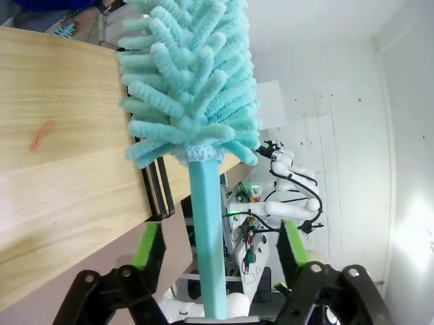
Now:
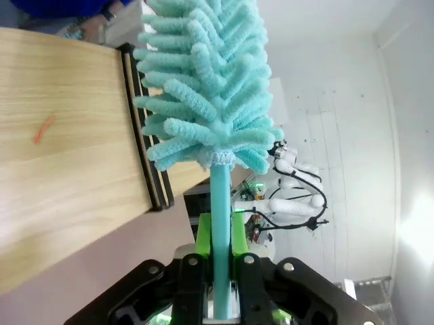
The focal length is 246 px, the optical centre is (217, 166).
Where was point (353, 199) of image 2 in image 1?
[348, 202]
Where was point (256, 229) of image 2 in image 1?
[251, 231]
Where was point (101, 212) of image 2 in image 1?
[100, 222]
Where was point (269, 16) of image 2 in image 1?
[269, 18]
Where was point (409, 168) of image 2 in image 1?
[405, 173]
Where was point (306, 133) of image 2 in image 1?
[302, 136]
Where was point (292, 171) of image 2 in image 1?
[288, 174]
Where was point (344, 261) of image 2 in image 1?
[338, 264]
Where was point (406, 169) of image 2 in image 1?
[402, 174]
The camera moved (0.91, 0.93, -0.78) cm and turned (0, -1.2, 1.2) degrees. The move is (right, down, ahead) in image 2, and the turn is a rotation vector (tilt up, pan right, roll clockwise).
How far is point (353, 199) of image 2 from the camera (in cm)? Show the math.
In image 1: (348, 202)
Lens distortion: too large to triangulate
Depth ≈ 310.6 cm
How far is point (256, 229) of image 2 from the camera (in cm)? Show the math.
In image 1: (251, 231)
Lens distortion: small
With the camera's turn undone = (251, 231) rotated by (0, 1.2, -1.2) degrees = (258, 230)
Shift in x = 258 - 256 = 2 px, too small to triangulate
Depth ≈ 236.5 cm
